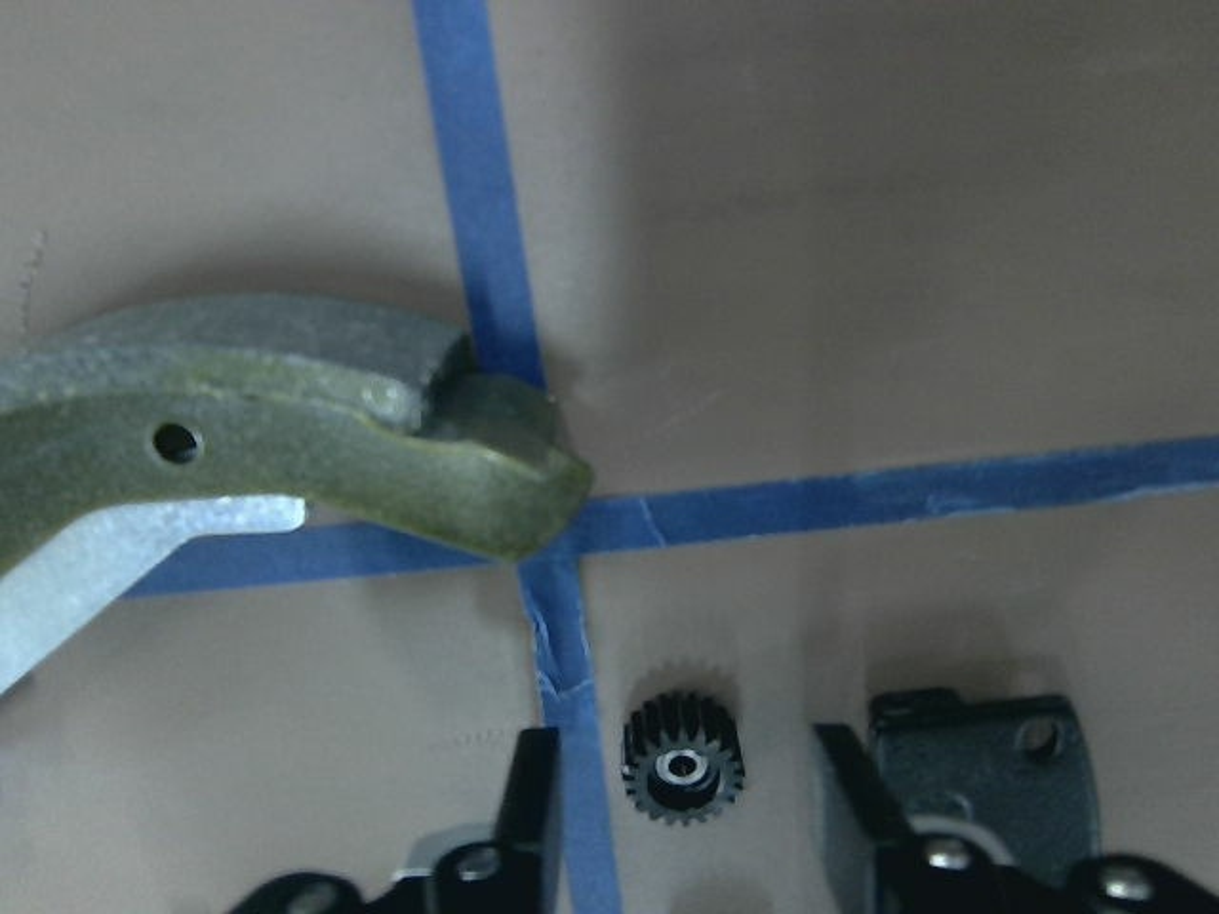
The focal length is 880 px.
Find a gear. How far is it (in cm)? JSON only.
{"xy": [682, 766], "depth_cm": 16.0}
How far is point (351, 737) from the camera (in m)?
0.165
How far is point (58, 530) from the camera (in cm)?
12.9
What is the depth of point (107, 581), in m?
0.136
